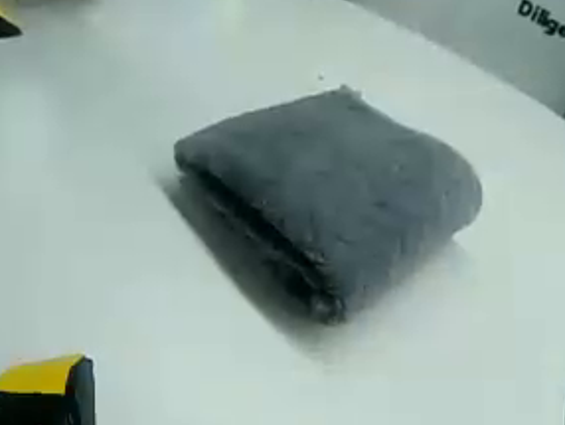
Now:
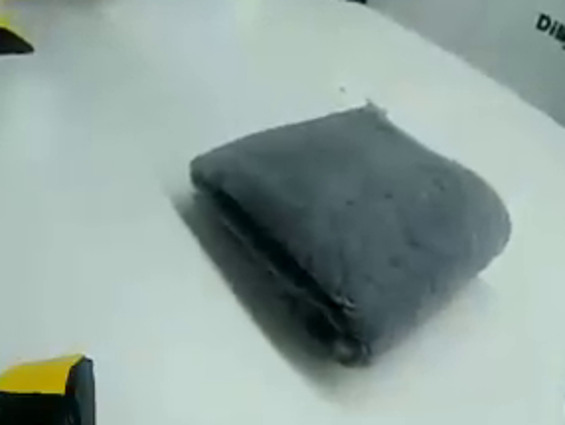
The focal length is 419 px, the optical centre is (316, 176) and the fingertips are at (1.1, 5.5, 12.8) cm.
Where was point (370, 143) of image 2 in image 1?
[343, 121]
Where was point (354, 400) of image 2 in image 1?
[336, 357]
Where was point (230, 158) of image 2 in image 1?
[212, 140]
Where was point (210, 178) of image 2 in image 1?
[193, 160]
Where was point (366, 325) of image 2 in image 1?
[338, 279]
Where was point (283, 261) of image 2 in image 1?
[261, 228]
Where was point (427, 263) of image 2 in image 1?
[396, 223]
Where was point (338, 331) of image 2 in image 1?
[314, 288]
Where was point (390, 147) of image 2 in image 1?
[362, 124]
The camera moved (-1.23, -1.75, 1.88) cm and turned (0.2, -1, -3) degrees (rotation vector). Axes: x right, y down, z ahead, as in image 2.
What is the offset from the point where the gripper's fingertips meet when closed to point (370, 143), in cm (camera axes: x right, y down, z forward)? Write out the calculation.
Same point in image 1: (343, 121)
Lens distortion: small
Corrected for the turn = (343, 121) rotated by (-0.2, 1, 3) degrees = (353, 124)
Shift in y = 124 − 143 = -19 px
Pixels from centre = 124 − 176 = -52 px
Depth = (focal length × move down − pixels from centre × move ahead) ÷ shift = (419 × (-1.75) − (-52) × 1.88) ÷ (-19) = (-733.25 − (-97.76)) ÷ (-19) = -635.49 ÷ (-19) = 33.4 cm
Right of the camera = (x − centre x) × depth ÷ focal length = (370 − 316) × 33.4 ÷ 419 = 4.3 cm
Down from the camera = (y − centre y) × depth ÷ focal length = (143 − 176) × 33.4 ÷ 419 = -2.6 cm
From the fingertips = (right, down, depth) − fingertips = (4.3, -2.6, 33.4) − (1.1, 5.5, 12.8) = (3.2, -8.1, 20.6) cm
Between the fingers? no
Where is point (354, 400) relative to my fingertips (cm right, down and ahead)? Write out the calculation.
Same point in image 1: (336, 357)
Lens distortion: too large to triangulate
Estimated depth ≈ 21.4 cm
Right of the camera ≈ 2.2 cm
Down from the camera ≈ 12.8 cm
From the fingertips = (right, down, depth) − fingertips = (2.2, 12.8, 21.4) − (1.1, 5.5, 12.8) = (1.1, 7.3, 8.6) cm
Between the fingers? no
